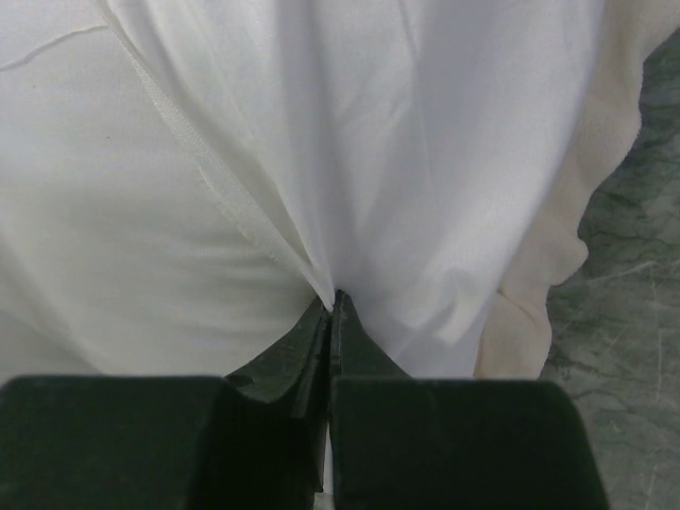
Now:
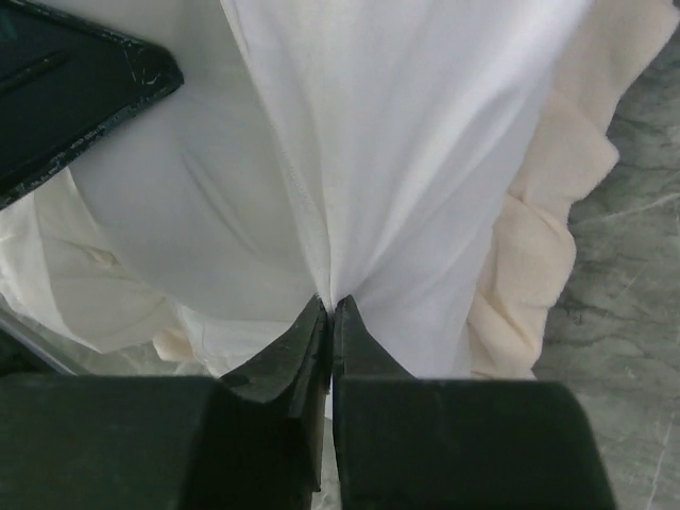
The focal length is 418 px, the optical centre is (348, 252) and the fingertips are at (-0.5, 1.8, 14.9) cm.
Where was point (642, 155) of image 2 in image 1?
[620, 225]
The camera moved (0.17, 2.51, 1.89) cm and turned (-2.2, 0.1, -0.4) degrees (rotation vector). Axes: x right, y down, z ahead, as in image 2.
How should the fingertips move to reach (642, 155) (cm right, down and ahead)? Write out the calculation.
Match in image 1: (620, 225)
Lens distortion: small
With the camera's turn undone = (620, 225) rotated by (2.2, -0.1, 0.4) degrees = (620, 211)
Disparity in y = 211 - 155 = 56 px
Pixels from centre = 211 - 252 = -41 px
Depth = (focal length * move down - pixels from centre * move ahead) / disparity = (418 * 2.51 - (-41) * 1.89) / 56 = (1049.18 - (-77.49)) / 56 = 1126.67 / 56 = 20.1 cm
Right of the camera ~ 14.3 cm
Down from the camera ~ -4.8 cm
Offset = (right, down, depth) - fingertips = (14.3, -4.8, 20.1) - (-0.5, 1.8, 14.9) = (14.8, -6.6, 5.2) cm
Between the fingers? no
